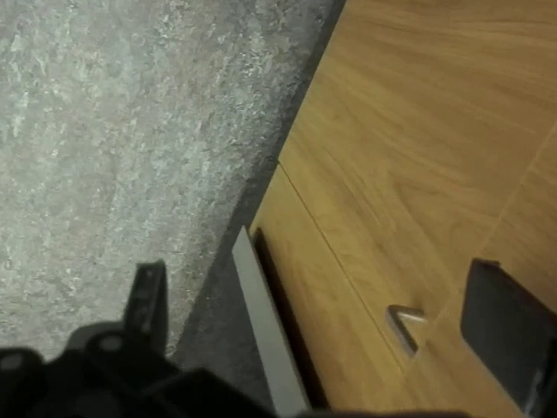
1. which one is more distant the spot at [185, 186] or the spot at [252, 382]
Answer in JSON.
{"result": "spot at [252, 382]"}
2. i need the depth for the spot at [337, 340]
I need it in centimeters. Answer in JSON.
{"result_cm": 52}
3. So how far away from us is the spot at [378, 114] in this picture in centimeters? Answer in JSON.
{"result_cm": 58}
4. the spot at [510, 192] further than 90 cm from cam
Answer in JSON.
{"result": false}
